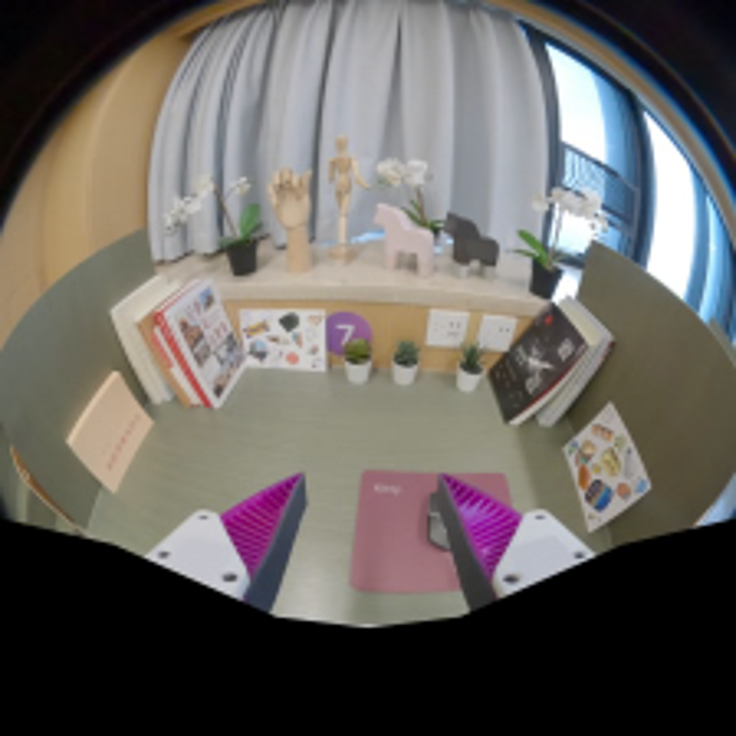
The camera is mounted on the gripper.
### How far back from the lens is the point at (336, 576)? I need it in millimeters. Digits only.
325

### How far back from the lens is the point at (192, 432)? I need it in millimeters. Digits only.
517

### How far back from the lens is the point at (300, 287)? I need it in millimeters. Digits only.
586

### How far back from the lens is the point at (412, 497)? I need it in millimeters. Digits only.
431

